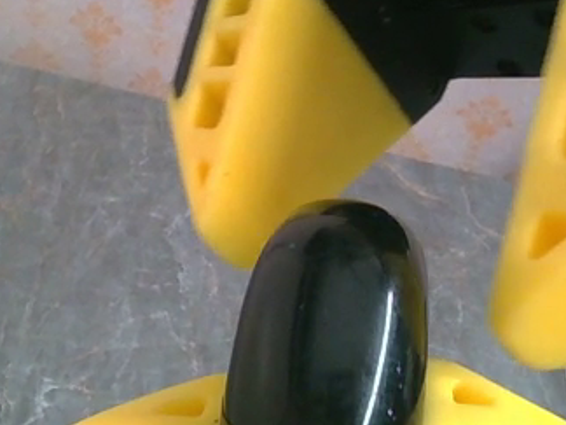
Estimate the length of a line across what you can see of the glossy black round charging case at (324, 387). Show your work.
True size ~ 2.0 cm
Endpoints: (226, 379), (423, 396)
Size in pixels = sqrt((423 - 226)**2 + (396 - 379)**2) = 198 px
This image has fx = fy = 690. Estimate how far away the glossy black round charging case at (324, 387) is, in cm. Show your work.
Distance = focal length * true size / size in pixels = 690 * 2.0 / 198 = 7.0 cm
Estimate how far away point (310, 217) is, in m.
0.08
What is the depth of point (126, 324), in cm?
46.1
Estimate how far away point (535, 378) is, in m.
0.48
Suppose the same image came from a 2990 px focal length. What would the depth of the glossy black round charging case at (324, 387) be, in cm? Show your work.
Distance = focal length * true size / size in pixels = 2990 * 2.0 / 198 = 30.2 cm
